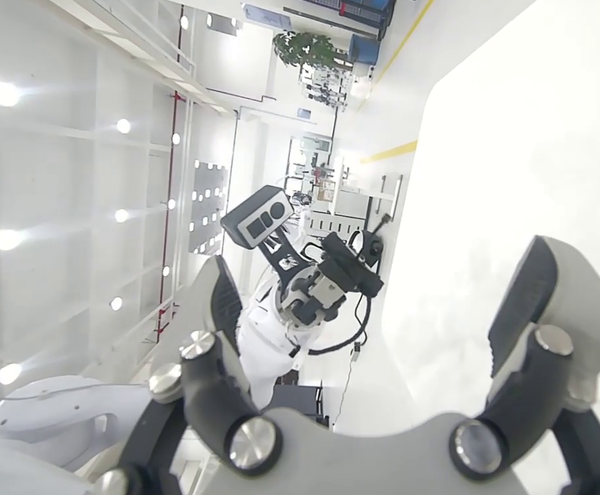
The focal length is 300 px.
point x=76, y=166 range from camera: 552.2 cm
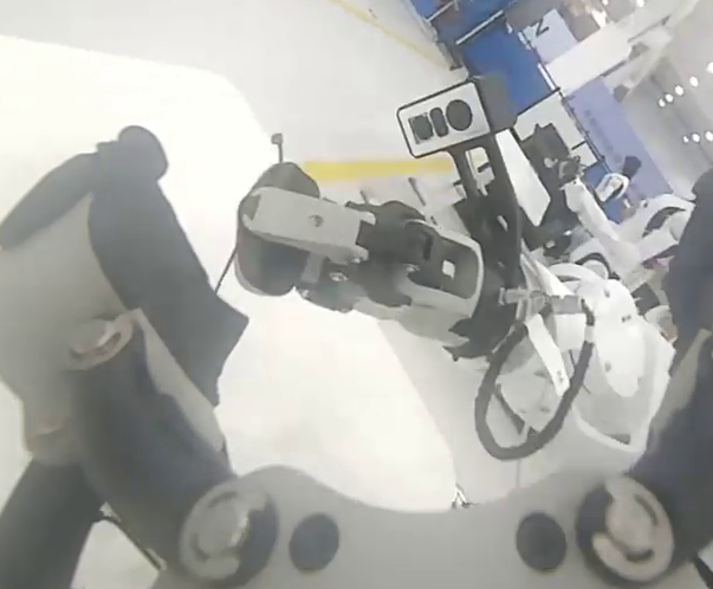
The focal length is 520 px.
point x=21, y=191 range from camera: 41.2 cm
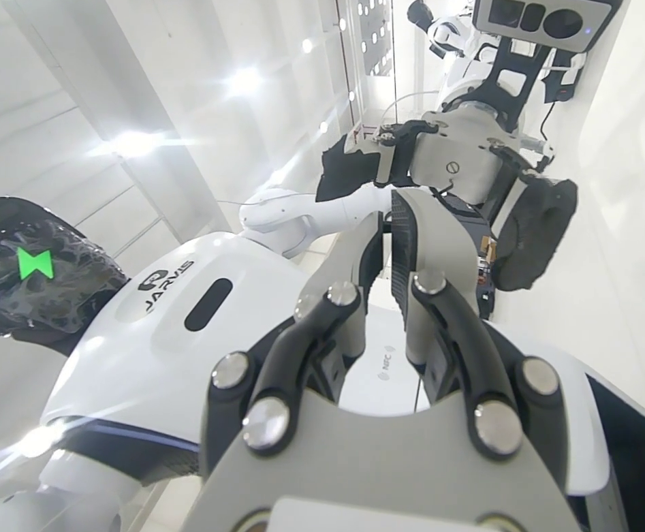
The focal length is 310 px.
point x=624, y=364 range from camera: 134.2 cm
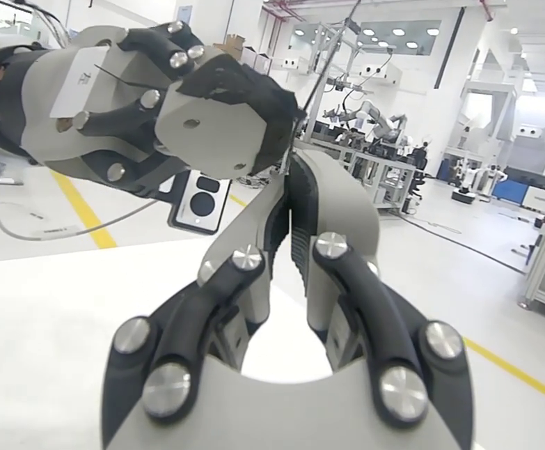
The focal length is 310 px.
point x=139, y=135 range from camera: 12.2 cm
